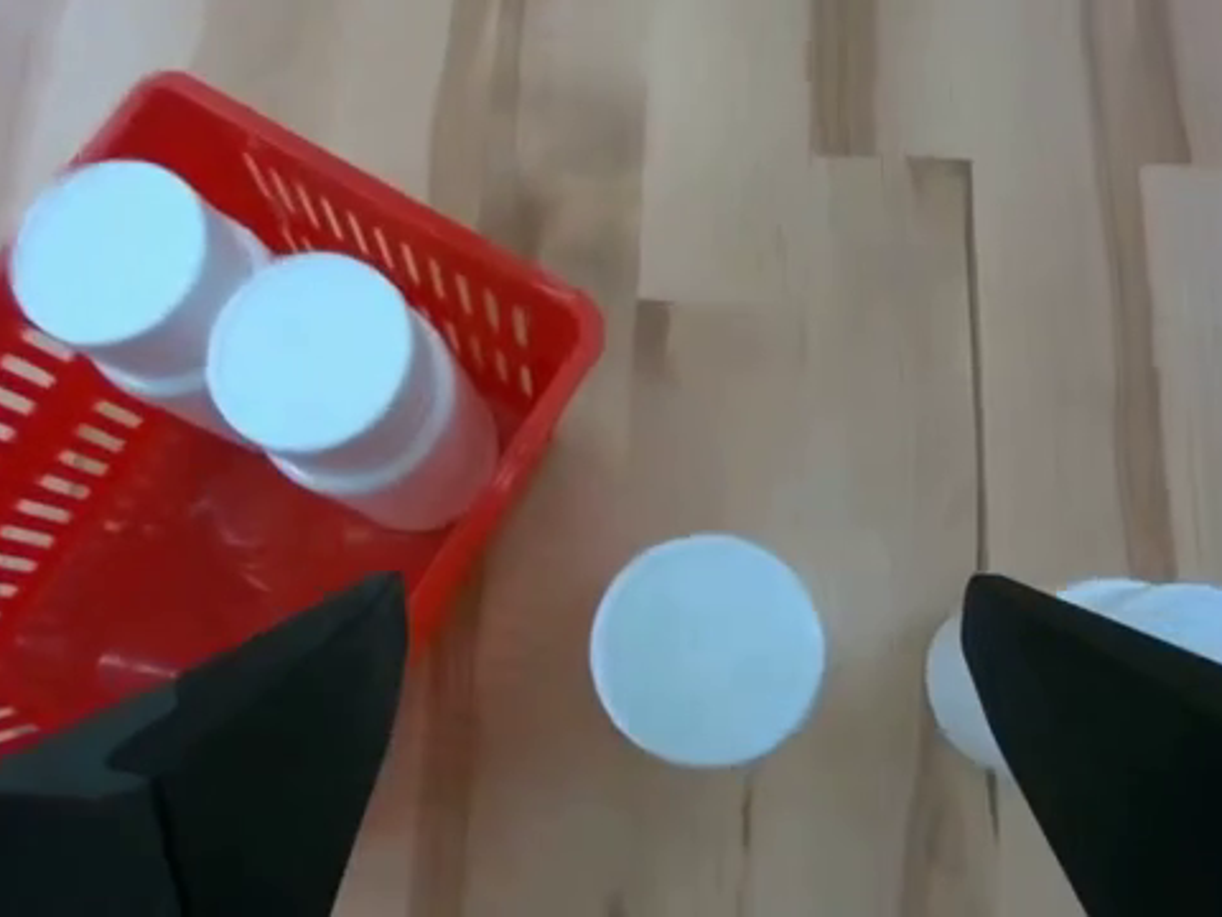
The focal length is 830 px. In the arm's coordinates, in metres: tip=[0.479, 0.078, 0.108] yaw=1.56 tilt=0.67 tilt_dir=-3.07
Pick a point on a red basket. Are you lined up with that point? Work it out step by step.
Red basket: pixel (98, 551)
Where the gripper would land, going straight down: (689, 629)
Gap right in the picture: about -0.147 m
Gap up in the picture: about 0.027 m
Picture right, in the arm's axes = (cos(yaw), sin(yaw)) = (cos(1.56), sin(1.56)) = (0.011, 1.000)
Picture up, in the arm's axes = (-sin(yaw), cos(yaw)) = (-1.000, 0.011)
Move = gap right * picture right + gap up * picture up = -0.147 * (0.011, 1.000) + 0.027 * (-1.000, 0.011) = (-0.029, -0.147) m
Goal = tip + move = (0.479, 0.078) + (-0.029, -0.147) = (0.450, -0.069) m
Length of the move = sqrt((-0.029)^2 + (-0.147)^2) = 0.150 m
Lined up (within 0.02 m)? 0.150 >= 0.02, so no
